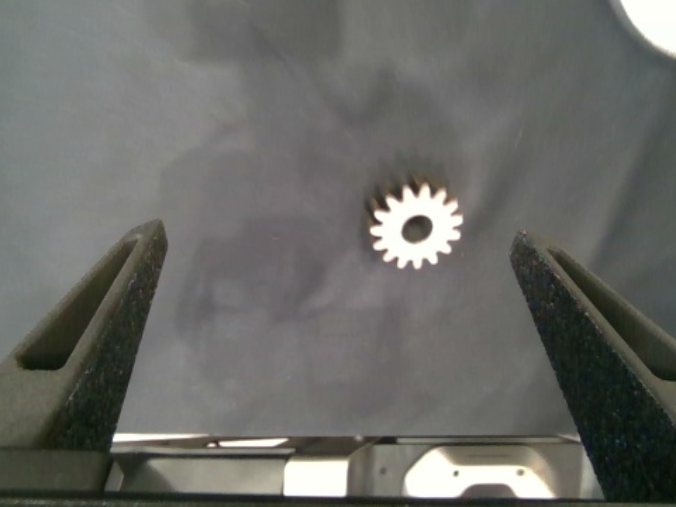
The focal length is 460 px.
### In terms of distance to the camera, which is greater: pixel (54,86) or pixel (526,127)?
pixel (526,127)

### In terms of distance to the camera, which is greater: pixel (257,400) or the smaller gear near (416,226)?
pixel (257,400)

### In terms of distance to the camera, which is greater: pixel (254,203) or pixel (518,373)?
pixel (518,373)

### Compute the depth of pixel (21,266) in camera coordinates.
22 centimetres

